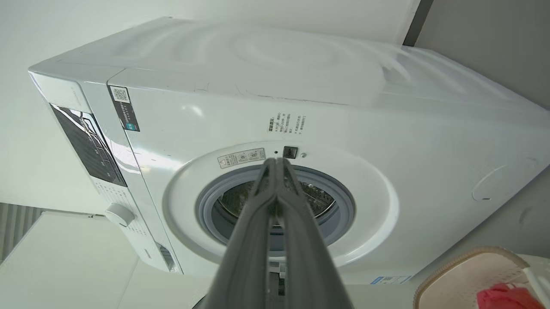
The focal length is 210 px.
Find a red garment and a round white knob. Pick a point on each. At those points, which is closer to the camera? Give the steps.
Red garment: at (501, 297), depth ≈ 35.2 cm
Round white knob: at (119, 215), depth ≈ 42.4 cm
Depths: 35.2 < 42.4
Closer: red garment
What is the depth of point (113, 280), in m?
1.154
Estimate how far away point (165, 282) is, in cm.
111.5
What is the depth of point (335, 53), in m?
0.499
